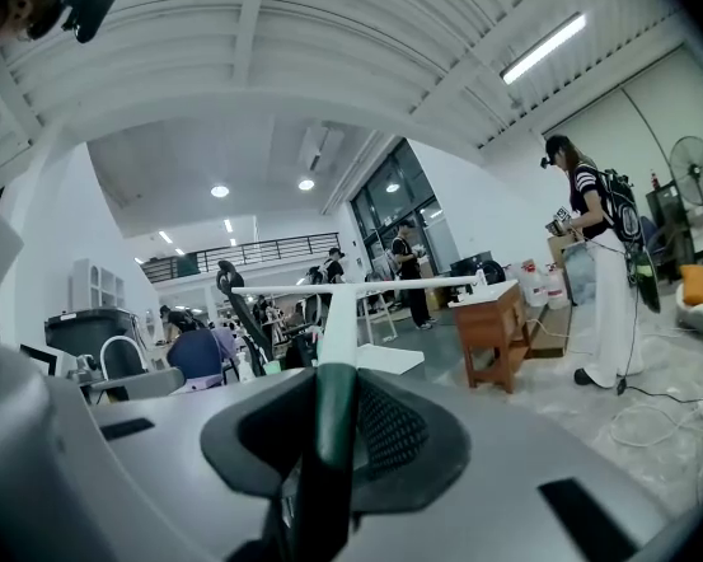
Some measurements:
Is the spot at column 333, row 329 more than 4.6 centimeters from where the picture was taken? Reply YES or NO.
YES
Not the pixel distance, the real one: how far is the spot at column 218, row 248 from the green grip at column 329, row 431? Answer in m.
I'd say 7.23 meters.
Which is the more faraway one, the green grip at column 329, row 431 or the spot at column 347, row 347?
The spot at column 347, row 347, by depth.
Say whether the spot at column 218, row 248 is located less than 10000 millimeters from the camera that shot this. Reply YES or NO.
YES
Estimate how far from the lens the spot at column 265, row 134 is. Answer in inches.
That's 160 inches.
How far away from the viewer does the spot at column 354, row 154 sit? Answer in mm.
Around 5202 millimeters.
